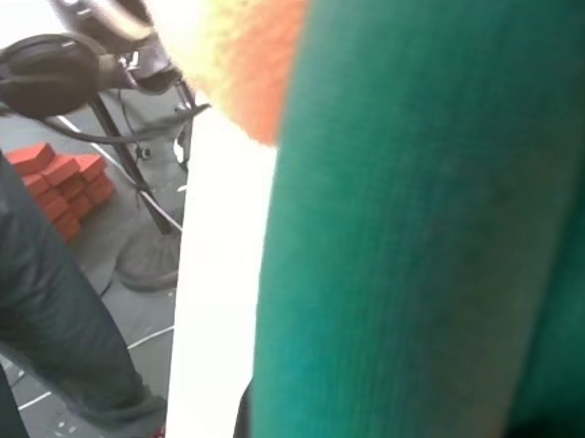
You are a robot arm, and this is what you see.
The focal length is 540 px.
Camera-to-surface at (19,308) range?
(A) 134 millimeters
(B) 719 millimeters
(C) 234 millimeters
(D) 410 millimeters
B

Find the depth of the surface at (54,50).
(A) 521 millimeters
(B) 287 millimeters
B

Which is closest to the camera between the surface at (57,45) and the surface at (450,372)?
(A) the surface at (57,45)
(B) the surface at (450,372)
B

I'm checking: the surface at (474,145) further than 20 millimeters from the camera?
(A) Yes
(B) No
A

How far from the camera would you say the surface at (16,252) is?
(A) 679 millimeters
(B) 439 millimeters
(C) 284 millimeters
(D) 184 millimeters
A

